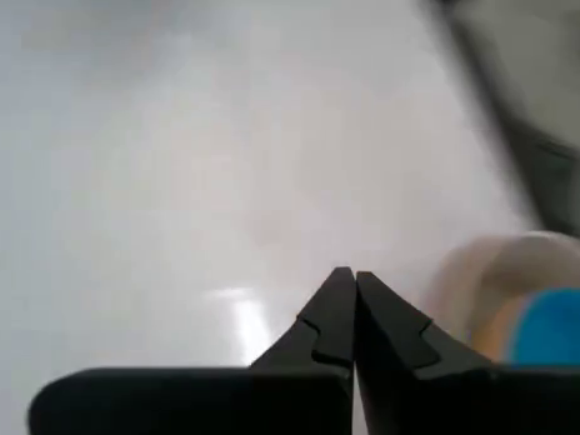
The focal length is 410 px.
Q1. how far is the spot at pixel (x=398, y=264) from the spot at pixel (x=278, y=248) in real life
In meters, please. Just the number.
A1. 0.112

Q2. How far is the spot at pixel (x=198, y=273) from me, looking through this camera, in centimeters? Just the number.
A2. 30.6

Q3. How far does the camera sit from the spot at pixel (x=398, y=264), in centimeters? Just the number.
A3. 36.2

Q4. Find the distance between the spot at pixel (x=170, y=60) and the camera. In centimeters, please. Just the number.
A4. 39.2

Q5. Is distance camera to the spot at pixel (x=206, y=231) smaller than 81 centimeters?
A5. Yes.

